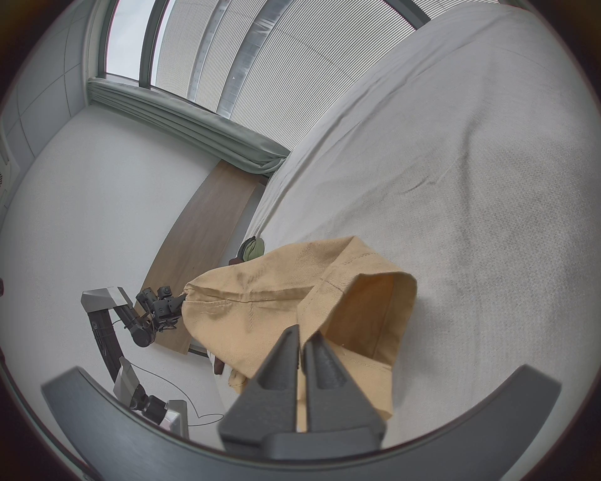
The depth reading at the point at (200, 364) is 75.6 cm.
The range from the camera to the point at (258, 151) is 118.0 cm.
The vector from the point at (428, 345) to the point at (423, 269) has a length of 5.9 cm.
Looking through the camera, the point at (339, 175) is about 30.7 cm away.
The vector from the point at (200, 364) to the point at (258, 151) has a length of 156.9 cm.
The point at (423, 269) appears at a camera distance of 11.2 cm.
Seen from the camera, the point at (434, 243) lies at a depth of 11.0 cm.
